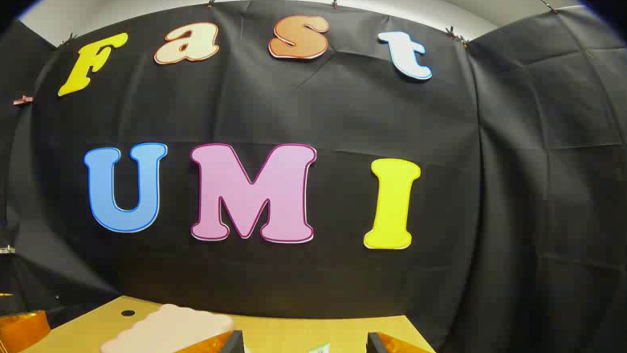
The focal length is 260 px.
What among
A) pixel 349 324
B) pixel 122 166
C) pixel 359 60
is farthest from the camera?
pixel 359 60

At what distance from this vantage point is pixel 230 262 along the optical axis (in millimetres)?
676

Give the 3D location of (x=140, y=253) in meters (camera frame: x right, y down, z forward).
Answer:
(-0.543, 0.248, 0.637)

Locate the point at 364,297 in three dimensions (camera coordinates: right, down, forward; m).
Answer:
(0.172, 0.437, 0.729)

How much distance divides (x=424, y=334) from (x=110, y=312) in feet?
3.89

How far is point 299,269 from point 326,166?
0.35 metres

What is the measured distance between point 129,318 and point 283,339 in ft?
1.74

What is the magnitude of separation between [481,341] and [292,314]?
0.72m

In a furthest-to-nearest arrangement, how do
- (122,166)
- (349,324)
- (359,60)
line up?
(359,60)
(349,324)
(122,166)

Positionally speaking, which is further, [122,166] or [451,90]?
[451,90]

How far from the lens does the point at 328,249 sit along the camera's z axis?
71.2 cm

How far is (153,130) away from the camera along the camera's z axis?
0.65 m

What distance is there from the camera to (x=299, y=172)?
2.296 ft

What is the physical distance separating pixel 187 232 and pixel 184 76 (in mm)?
548

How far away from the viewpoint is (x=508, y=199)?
71.4 cm

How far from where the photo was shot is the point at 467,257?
775 millimetres

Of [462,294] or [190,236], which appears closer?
[190,236]

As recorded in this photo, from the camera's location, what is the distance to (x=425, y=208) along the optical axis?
764 mm

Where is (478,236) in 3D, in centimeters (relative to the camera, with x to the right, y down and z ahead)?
(61.9, 21.9, 78.8)

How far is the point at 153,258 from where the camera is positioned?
2.115ft

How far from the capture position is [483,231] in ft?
2.54

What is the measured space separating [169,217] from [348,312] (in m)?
0.66

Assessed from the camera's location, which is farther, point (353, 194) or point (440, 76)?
point (440, 76)
